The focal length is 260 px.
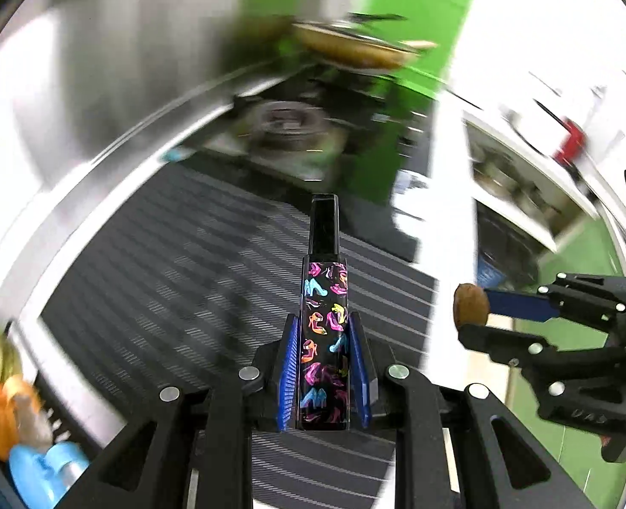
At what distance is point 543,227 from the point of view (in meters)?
1.035

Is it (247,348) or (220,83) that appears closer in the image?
(247,348)

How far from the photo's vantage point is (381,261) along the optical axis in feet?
1.002

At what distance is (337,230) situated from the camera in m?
0.145

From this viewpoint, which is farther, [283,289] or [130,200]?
[130,200]

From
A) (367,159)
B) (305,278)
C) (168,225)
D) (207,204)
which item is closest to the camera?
(305,278)

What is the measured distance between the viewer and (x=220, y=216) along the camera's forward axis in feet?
1.014

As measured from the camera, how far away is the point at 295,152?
37.8 cm

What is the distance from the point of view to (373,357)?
87 mm

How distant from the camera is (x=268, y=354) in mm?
93

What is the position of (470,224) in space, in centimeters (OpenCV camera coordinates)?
(26.0, -5.1, 37.7)

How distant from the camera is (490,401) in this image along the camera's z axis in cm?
5.5

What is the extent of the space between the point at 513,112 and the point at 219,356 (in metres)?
1.452

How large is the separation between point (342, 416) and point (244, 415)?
0.158ft

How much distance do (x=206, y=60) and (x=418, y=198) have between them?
45.4 centimetres

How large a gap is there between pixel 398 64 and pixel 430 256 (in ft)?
1.574

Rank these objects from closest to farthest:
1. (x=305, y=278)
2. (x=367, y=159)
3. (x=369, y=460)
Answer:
(x=305, y=278) < (x=369, y=460) < (x=367, y=159)

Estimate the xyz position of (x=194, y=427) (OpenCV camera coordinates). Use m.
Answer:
(-0.037, 0.053, 0.062)

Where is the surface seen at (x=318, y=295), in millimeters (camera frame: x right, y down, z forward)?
(2, 18, 117)

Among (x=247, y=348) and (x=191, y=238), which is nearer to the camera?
(x=247, y=348)

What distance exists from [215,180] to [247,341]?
22.6 centimetres

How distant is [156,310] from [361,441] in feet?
0.778

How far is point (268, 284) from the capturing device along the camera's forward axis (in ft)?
0.882
